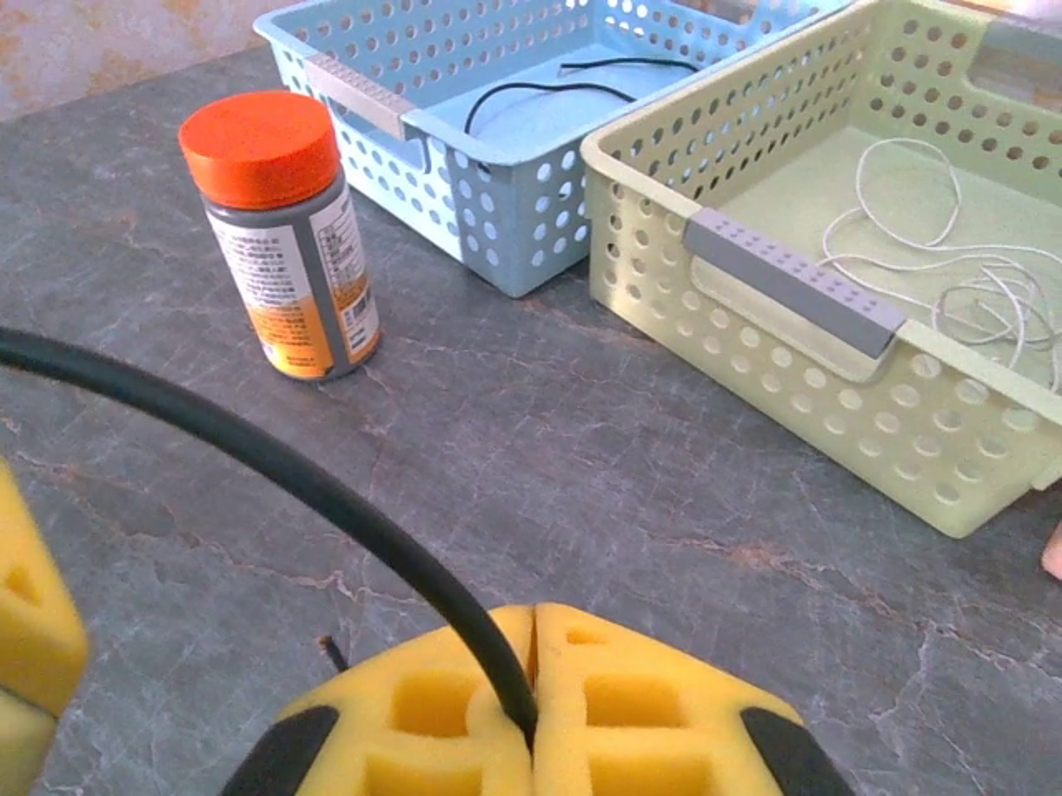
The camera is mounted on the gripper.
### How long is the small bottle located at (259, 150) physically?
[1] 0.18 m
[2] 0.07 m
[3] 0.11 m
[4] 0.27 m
[3]

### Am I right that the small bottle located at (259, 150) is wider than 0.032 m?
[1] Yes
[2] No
[1]

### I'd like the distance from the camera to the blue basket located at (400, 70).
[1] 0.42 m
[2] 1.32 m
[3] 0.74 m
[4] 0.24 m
[1]

